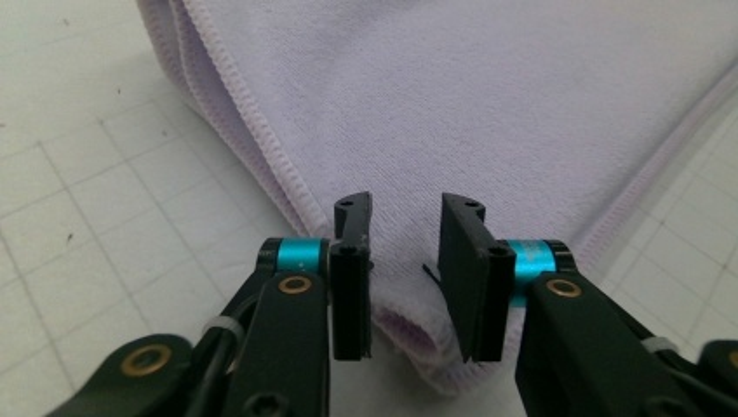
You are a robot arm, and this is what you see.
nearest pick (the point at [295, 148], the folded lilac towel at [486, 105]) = point at [295, 148]
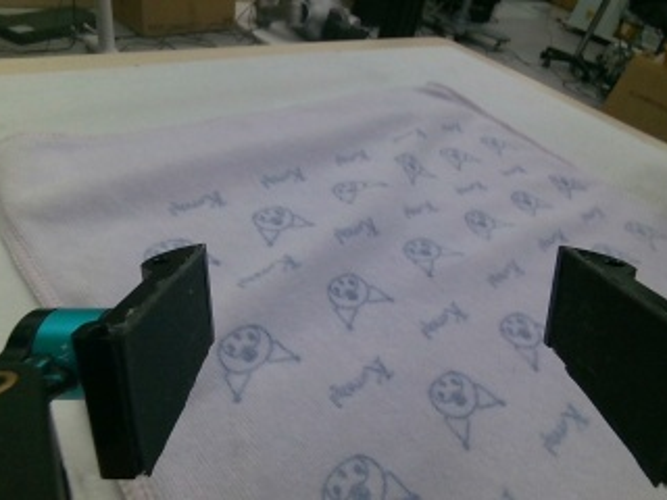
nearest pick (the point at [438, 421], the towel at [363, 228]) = point at [438, 421]
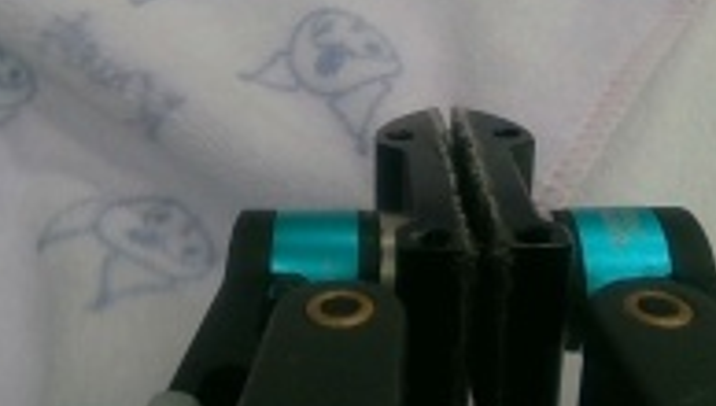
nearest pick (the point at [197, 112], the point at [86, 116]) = point at [197, 112]
